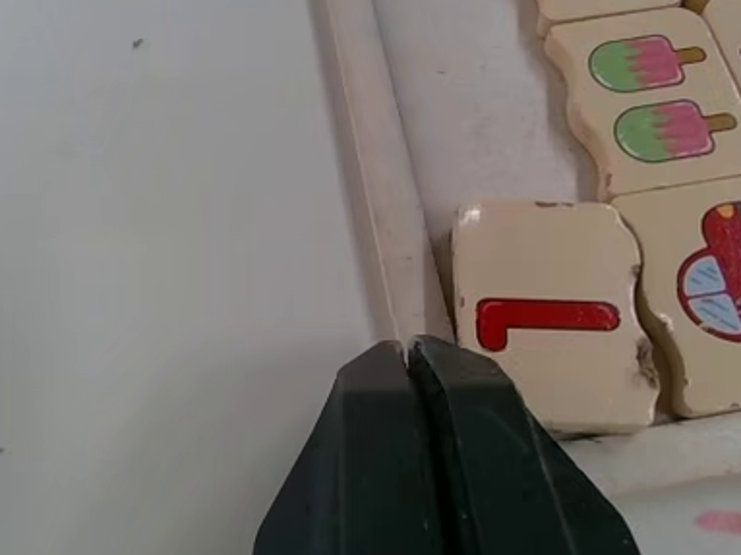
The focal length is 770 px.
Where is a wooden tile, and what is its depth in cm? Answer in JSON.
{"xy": [544, 275], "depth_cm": 11.2}
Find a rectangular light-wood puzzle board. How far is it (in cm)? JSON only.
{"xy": [618, 35], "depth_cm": 13.1}
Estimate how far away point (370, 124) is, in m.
0.128
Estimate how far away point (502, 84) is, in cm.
13.1
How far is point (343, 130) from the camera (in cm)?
12.9
